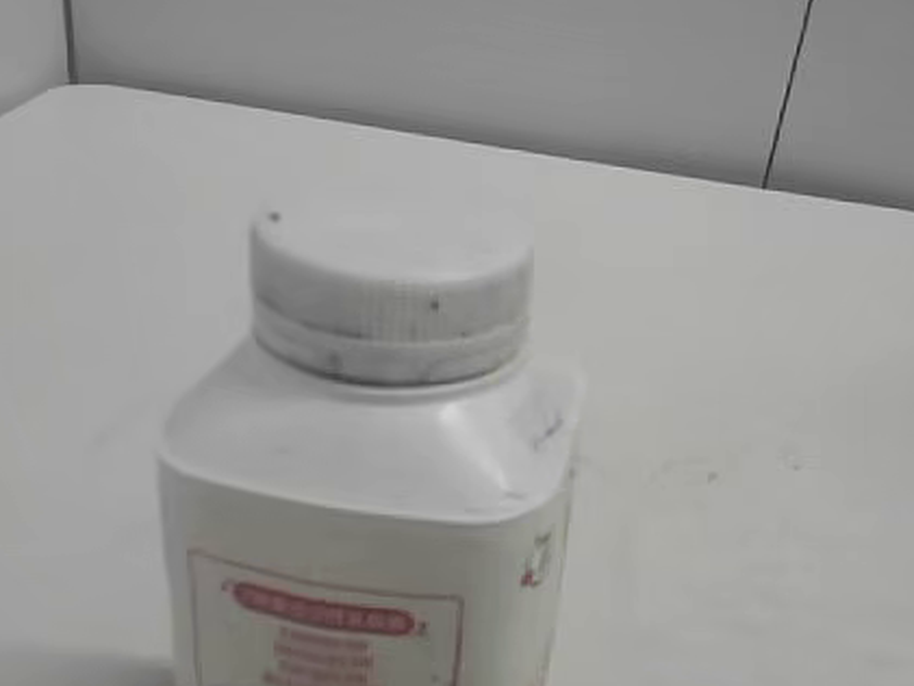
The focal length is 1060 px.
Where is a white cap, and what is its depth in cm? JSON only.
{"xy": [383, 294], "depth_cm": 14.0}
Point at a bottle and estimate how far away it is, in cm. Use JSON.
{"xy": [365, 472], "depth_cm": 14.4}
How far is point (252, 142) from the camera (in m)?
0.569
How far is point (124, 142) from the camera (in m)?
0.537
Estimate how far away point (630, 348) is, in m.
0.422
